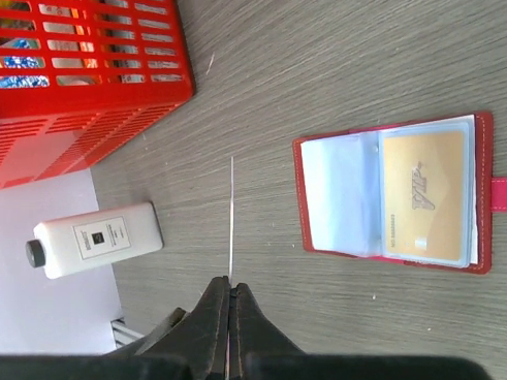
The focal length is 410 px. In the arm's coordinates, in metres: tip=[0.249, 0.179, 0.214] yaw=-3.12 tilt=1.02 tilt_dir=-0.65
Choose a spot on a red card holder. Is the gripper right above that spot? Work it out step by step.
Red card holder: pixel (498, 193)
Spot straight below the gripper: (463, 215)
Gap right in the image ≈ 0.016 m
Gap up in the image ≈ 0.017 m
Image right, in the arm's axes = (cos(yaw), sin(yaw)) = (cos(-3.12), sin(-3.12)) = (-1.000, -0.022)
Image up, in the arm's axes = (-sin(yaw), cos(yaw)) = (0.022, -1.000)
Move = gap right × image right + gap up × image up = 0.016 × (-1.000, -0.022) + 0.017 × (0.022, -1.000) = (-0.016, -0.017) m
Target = tip + move = (0.249, 0.179) + (-0.016, -0.017) = (0.233, 0.162) m
Distance to move = √((-0.016)² + (-0.017)²) = 0.023 m
Lined up (within 0.02 m)? 0.023 ≥ 0.02, so no
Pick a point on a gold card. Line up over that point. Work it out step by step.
Gold card: pixel (422, 164)
Spot straight below the gripper: (463, 215)
Gap right in the image ≈ -0.030 m
Gap up in the image ≈ 0.030 m
Image right, in the arm's axes = (cos(yaw), sin(yaw)) = (cos(-3.12), sin(-3.12)) = (-1.000, -0.022)
Image up, in the arm's axes = (-sin(yaw), cos(yaw)) = (0.022, -1.000)
Move = gap right × image right + gap up × image up = -0.030 × (-1.000, -0.022) + 0.030 × (0.022, -1.000) = (0.031, -0.029) m
Target = tip + move = (0.249, 0.179) + (0.031, -0.029) = (0.280, 0.150) m
Distance to move = √(0.031² + (-0.029)²) = 0.042 m
Lined up before the move (within 0.02 m)? 0.042 ≥ 0.02, so no
